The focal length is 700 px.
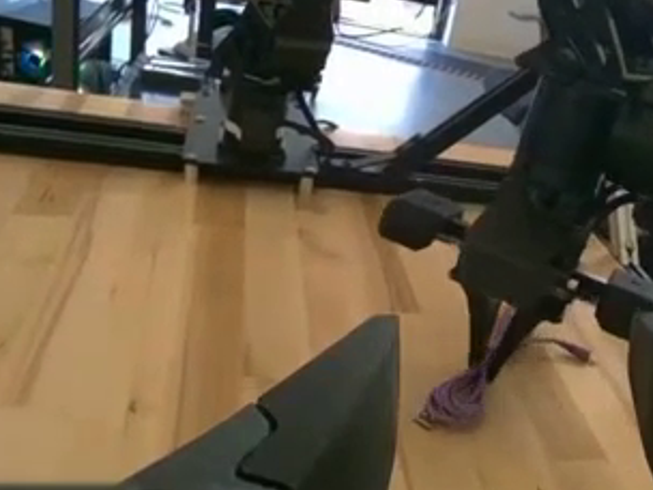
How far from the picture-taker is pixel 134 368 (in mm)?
440

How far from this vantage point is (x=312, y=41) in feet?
2.073

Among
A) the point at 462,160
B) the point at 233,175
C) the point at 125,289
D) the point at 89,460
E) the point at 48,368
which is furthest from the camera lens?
the point at 462,160

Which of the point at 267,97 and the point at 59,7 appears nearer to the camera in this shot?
the point at 267,97

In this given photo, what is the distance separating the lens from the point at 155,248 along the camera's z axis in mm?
564

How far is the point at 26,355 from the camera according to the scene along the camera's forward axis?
1.444 feet

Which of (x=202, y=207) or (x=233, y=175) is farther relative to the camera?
(x=233, y=175)

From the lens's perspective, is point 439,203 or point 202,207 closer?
point 439,203

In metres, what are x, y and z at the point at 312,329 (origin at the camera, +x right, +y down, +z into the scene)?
(-0.007, 0.059, 0.496)

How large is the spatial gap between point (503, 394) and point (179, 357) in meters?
0.209

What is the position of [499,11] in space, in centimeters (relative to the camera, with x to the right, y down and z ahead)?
(104.1, -140.6, 405.0)

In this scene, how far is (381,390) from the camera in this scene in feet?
0.295

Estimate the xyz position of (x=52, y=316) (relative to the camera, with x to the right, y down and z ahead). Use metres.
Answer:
(-0.168, 0.045, 0.476)

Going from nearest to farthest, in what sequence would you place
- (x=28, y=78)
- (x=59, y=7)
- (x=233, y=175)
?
1. (x=233, y=175)
2. (x=59, y=7)
3. (x=28, y=78)

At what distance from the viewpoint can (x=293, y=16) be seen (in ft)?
2.009

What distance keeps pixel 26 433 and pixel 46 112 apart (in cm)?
41.5

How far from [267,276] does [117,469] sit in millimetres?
207

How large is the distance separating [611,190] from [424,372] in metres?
0.181

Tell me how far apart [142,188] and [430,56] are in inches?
146.67

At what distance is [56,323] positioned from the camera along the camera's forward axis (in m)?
0.470

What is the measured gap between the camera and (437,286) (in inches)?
22.39

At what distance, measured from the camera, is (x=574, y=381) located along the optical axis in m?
0.477

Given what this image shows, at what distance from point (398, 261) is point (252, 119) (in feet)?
0.661
